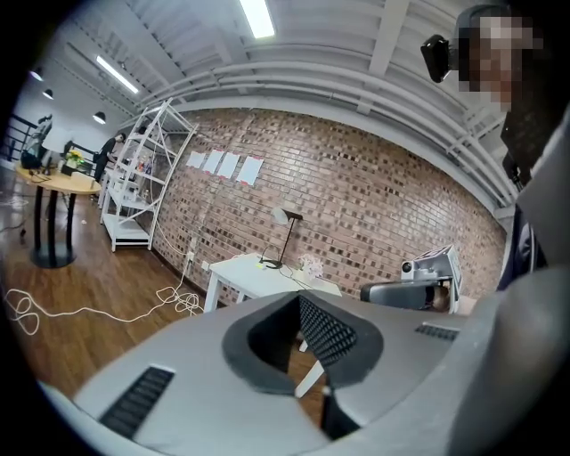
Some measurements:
**Which is more close to camera, the point at (251,281) or the point at (221,131)?**
point at (251,281)

**2.3 m: is the point at (343,245) farther than that from the camera? Return a boolean.**
False

**which of the point at (256,150) and the point at (320,252) does the camera see from farther away**
point at (256,150)

**What is the distance between the point at (232,216) and the point at (320,252), measured point to point in m? Digits only.**
0.89

**What's the camera's distance to the point at (212,186) in m? Digits only.**
1.30

**Estimate the distance from the camera to the point at (232,216). [m] Digits only.**
1.24

